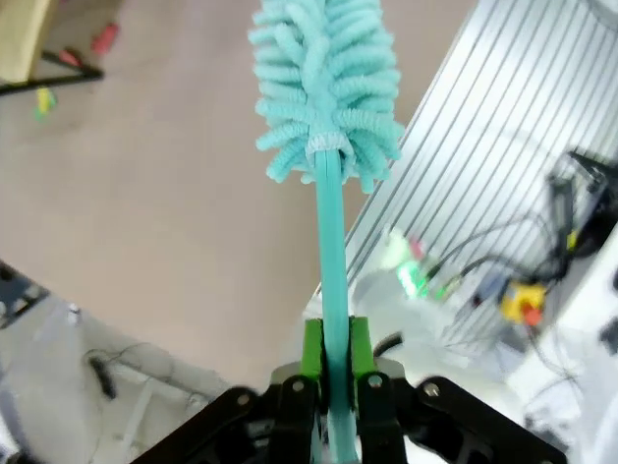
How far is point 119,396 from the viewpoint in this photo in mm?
1928

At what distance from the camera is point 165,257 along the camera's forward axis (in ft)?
1.648

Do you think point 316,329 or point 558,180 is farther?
point 558,180

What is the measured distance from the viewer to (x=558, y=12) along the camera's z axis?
44.8 cm

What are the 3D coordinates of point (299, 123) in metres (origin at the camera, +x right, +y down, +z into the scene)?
(-0.004, -0.043, 0.138)

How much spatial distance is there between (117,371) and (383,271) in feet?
6.164

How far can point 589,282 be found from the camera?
1.816 feet

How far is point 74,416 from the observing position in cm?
209.7

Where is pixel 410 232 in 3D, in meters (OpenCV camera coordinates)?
(0.184, 0.001, 0.634)

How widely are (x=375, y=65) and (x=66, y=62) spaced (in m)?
0.475

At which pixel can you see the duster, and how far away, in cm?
(325, 84), 13.2 cm

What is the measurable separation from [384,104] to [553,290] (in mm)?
759

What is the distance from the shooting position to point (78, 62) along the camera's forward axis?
382mm

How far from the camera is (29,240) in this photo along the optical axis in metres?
0.494

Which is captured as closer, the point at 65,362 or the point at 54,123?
the point at 54,123

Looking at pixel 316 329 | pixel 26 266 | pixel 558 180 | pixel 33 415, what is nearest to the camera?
pixel 316 329

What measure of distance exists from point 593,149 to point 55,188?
0.991 m

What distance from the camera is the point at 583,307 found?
578 mm
